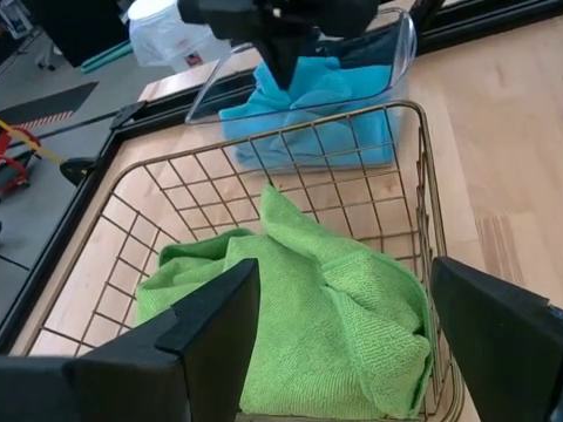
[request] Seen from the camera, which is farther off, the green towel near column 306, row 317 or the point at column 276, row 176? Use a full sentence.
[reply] Of the green towel near column 306, row 317 and the point at column 276, row 176, the one with the larger depth is the point at column 276, row 176.
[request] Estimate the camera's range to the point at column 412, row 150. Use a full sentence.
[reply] Seen from the camera, the point at column 412, row 150 lies at a depth of 405 mm.
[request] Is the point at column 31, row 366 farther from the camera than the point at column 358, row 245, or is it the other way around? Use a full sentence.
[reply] Of the point at column 31, row 366 and the point at column 358, row 245, the one sitting further away is the point at column 358, row 245.
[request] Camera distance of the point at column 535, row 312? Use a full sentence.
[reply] The point at column 535, row 312 is at a depth of 67 mm.
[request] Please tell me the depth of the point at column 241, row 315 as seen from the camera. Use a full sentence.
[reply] The point at column 241, row 315 appears at a camera distance of 87 mm.
